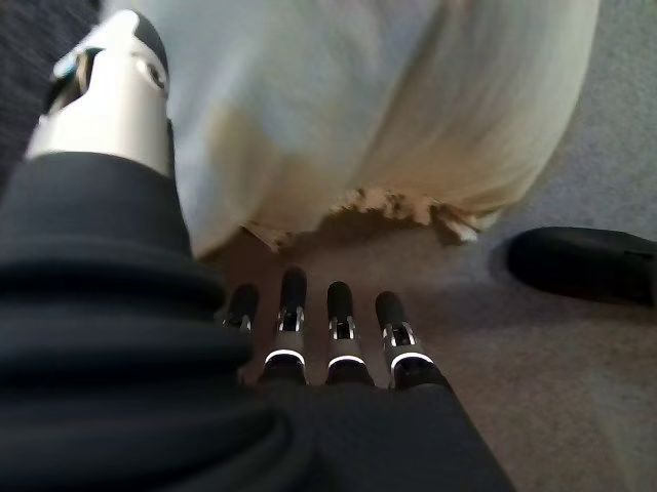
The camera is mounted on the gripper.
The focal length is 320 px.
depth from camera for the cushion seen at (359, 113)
131 mm
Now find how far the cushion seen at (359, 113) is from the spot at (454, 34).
46 mm
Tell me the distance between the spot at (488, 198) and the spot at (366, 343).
249 mm
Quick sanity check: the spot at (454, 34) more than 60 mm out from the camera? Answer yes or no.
yes
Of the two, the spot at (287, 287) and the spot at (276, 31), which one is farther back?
the spot at (287, 287)
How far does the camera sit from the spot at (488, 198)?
290 mm
